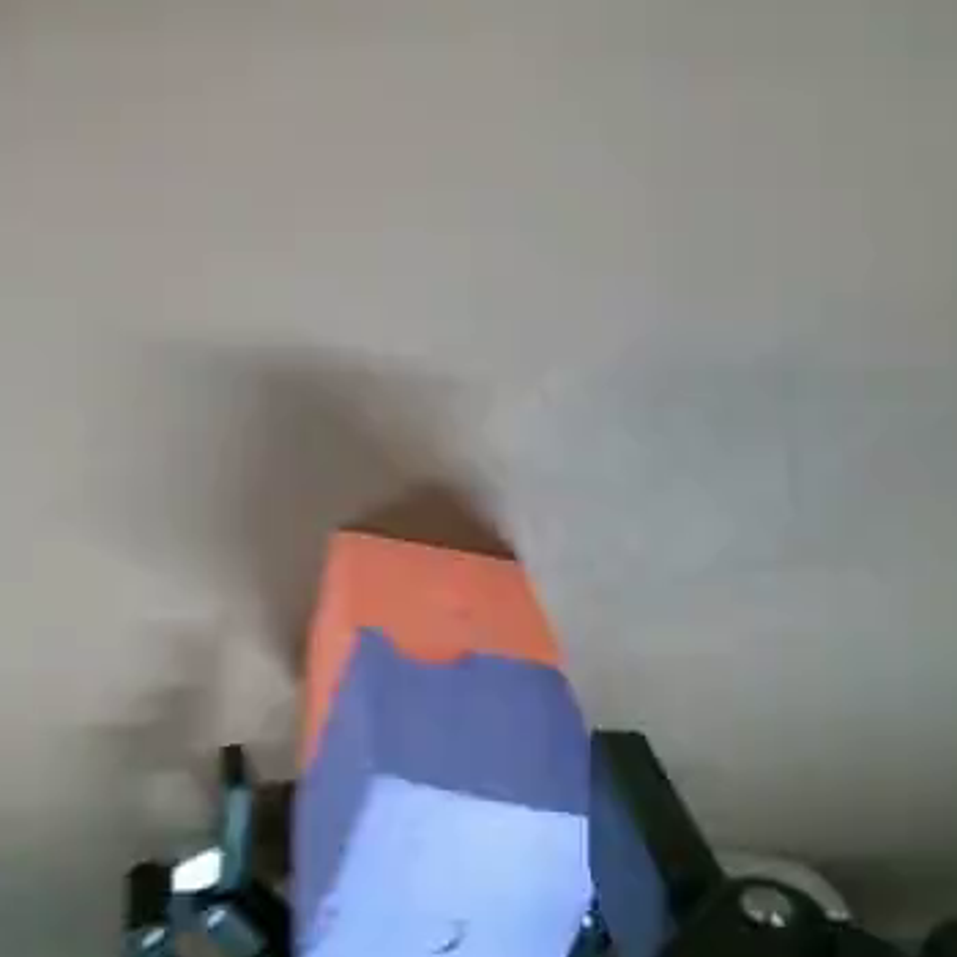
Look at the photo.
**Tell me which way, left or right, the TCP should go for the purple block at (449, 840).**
Right.

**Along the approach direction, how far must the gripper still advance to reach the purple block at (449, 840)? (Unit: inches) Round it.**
3 inches.

